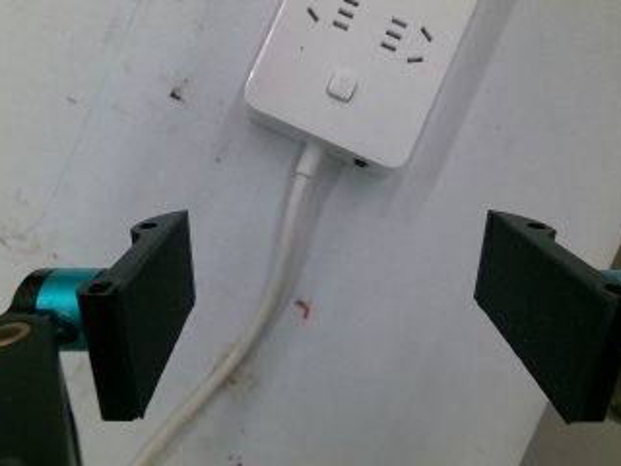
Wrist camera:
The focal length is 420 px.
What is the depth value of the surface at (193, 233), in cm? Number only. 23.0
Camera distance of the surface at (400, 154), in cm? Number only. 20.4
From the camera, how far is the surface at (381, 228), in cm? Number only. 23.3
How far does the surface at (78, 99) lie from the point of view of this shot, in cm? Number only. 22.8
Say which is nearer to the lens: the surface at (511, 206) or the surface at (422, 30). surface at (422, 30)
